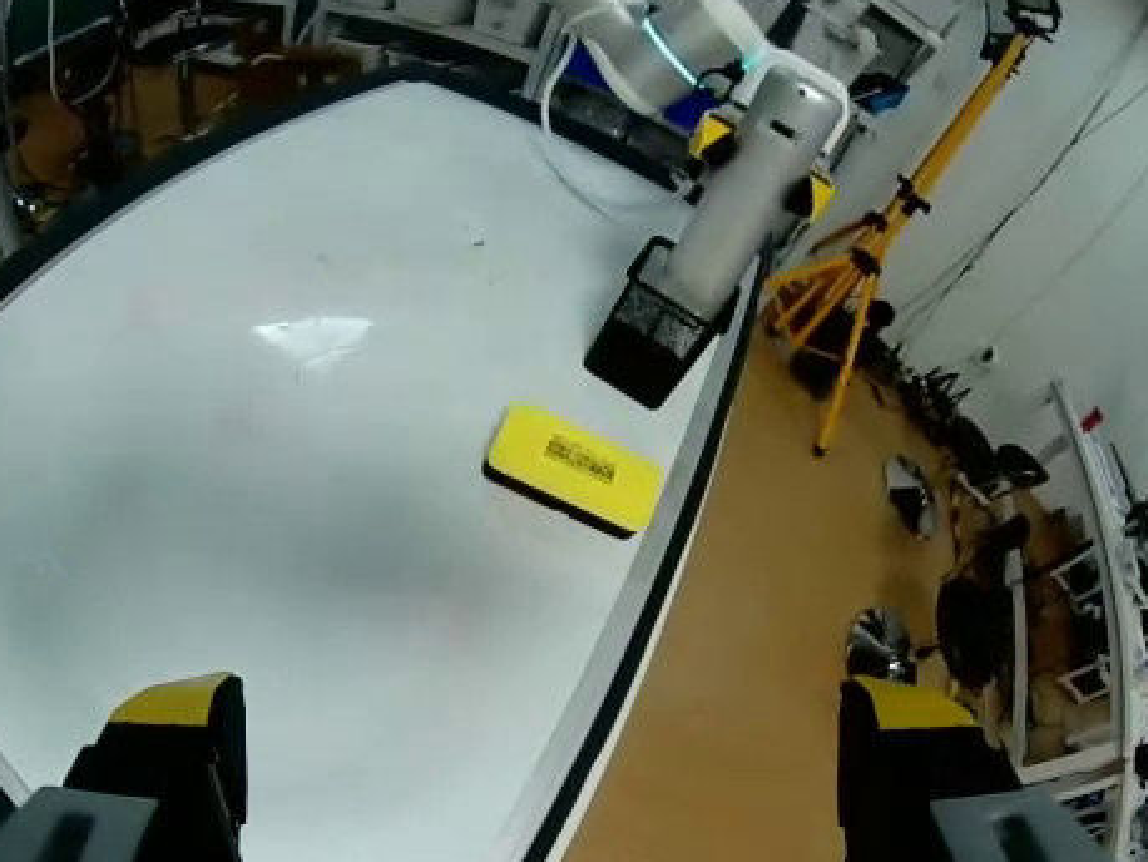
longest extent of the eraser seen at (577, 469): 11.1 centimetres
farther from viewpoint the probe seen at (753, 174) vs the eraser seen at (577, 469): The eraser
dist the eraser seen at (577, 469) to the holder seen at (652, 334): 11.9 centimetres
